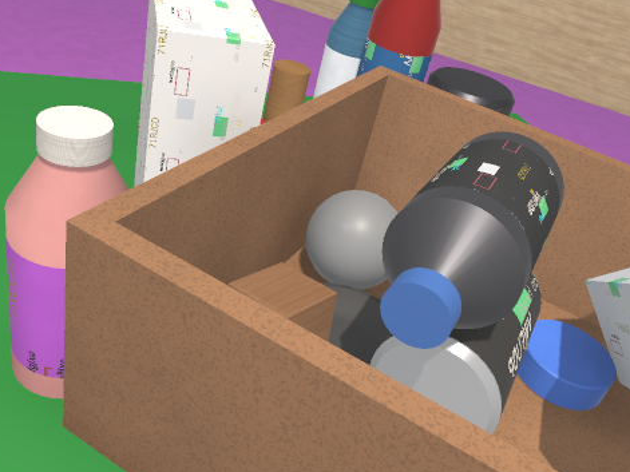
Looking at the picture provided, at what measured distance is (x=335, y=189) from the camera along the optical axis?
0.469m

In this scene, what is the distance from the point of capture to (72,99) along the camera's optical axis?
22.74 inches

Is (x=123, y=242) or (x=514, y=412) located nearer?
(x=123, y=242)

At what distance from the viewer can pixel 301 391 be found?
0.215 metres

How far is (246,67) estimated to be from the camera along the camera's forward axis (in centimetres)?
33.1

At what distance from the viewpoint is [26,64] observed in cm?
248.0

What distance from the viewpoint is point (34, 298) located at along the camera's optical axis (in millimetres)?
283

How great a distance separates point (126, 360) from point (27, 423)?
0.276ft

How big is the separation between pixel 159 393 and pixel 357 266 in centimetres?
17.1

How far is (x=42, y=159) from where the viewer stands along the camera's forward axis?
0.264 metres

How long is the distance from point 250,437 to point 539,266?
11.79 inches

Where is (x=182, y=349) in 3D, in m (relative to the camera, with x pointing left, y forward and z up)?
(0.049, 0.238, -0.042)

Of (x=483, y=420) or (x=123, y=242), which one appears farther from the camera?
(x=483, y=420)

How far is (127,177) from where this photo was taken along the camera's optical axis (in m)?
0.493

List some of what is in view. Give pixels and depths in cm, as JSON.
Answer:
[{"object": "cylinder", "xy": [566, 365], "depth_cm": 38.7}, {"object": "bottle", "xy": [470, 238], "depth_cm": 26.2}, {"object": "ball", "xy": [349, 238], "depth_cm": 39.2}]

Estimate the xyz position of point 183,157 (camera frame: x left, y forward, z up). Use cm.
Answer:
(7.3, 35.4, 4.4)

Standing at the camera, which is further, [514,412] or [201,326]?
[514,412]

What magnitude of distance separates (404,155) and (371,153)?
0.092 ft
